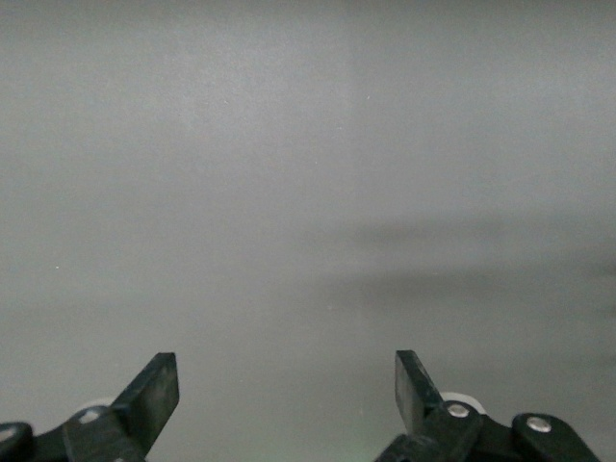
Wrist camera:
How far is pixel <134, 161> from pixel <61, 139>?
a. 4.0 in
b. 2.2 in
a
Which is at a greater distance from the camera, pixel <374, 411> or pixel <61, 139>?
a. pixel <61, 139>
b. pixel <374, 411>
b
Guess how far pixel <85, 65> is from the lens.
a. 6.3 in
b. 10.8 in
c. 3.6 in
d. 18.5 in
d
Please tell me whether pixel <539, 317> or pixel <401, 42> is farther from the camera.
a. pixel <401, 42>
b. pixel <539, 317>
b
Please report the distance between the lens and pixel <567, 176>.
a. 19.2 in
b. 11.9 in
a
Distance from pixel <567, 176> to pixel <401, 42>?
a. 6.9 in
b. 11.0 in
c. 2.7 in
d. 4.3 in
b
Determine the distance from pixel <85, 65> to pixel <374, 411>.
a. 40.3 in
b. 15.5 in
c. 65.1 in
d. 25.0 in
d
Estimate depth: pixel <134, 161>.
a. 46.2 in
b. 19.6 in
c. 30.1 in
b
